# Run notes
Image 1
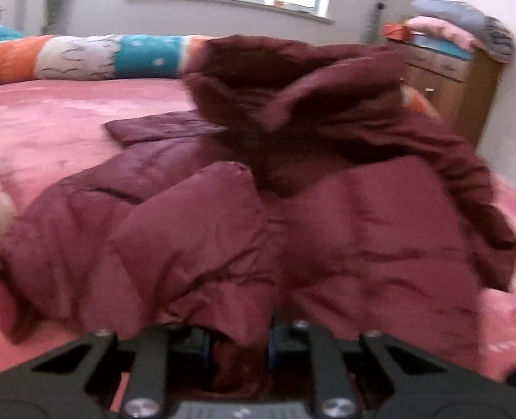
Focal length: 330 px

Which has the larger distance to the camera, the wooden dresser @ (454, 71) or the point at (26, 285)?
the wooden dresser @ (454, 71)
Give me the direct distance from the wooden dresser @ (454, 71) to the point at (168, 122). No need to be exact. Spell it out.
sixty-four inches
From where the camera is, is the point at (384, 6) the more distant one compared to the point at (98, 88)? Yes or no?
yes
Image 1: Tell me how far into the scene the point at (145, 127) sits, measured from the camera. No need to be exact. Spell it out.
eighteen inches
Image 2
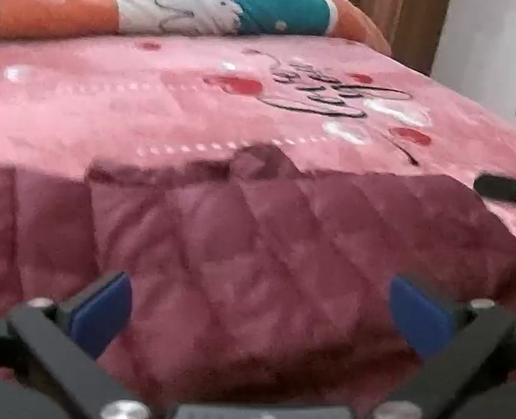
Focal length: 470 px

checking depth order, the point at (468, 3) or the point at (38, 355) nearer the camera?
the point at (38, 355)
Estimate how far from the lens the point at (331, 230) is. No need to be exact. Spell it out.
twelve inches
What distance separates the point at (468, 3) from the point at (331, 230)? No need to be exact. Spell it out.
sixty-five inches
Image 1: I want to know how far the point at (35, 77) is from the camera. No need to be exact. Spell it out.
thirty-two inches
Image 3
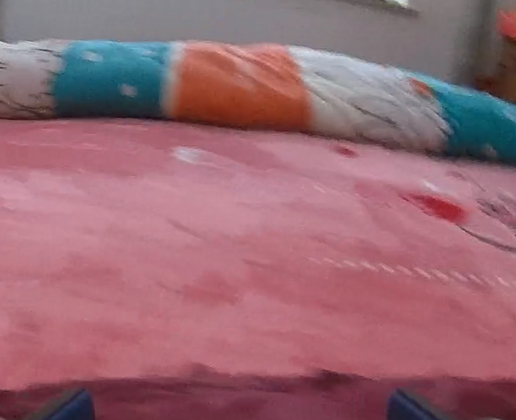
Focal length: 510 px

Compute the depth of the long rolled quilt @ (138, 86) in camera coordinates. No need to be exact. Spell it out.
thirty-three inches
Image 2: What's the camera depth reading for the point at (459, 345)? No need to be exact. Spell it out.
three inches
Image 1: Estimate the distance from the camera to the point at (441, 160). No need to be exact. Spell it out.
nine inches
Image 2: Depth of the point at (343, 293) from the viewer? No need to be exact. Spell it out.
ten inches
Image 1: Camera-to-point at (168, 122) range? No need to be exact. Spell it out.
nineteen inches
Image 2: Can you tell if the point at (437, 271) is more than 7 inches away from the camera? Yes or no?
yes
